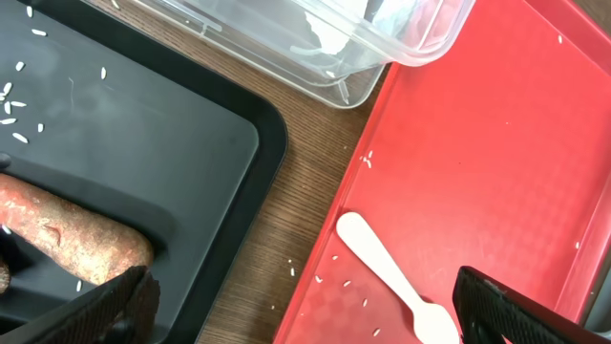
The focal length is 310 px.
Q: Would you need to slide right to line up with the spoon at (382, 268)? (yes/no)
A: Yes.
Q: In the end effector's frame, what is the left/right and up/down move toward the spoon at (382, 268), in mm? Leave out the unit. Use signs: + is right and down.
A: 62, 104
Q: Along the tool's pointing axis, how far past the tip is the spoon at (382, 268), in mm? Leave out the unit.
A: 117
